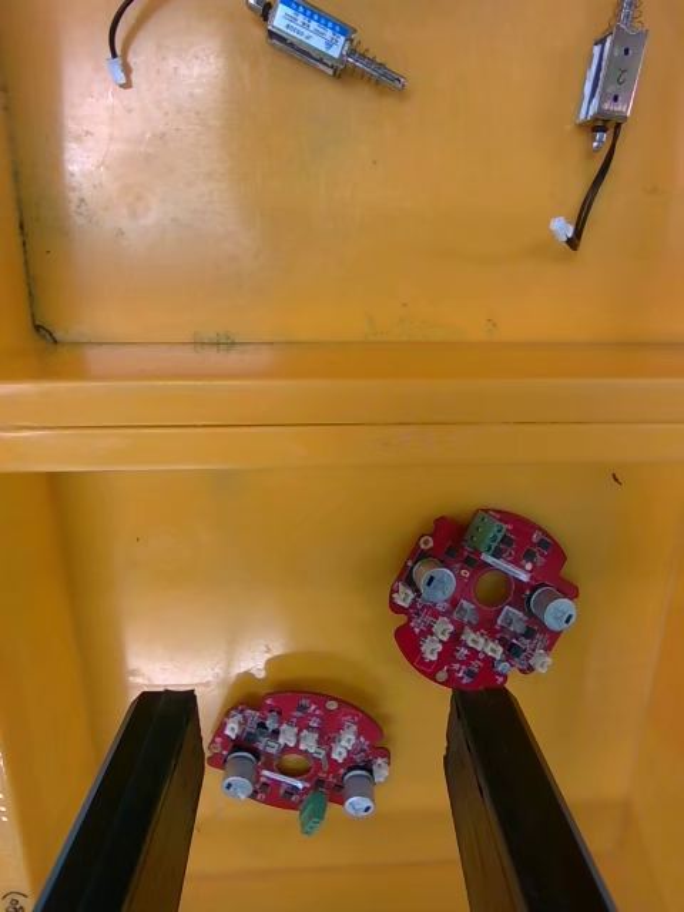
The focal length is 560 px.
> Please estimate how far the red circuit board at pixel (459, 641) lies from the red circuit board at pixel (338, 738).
It's about 80mm.
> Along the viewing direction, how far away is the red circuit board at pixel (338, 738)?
I'd say 282mm.
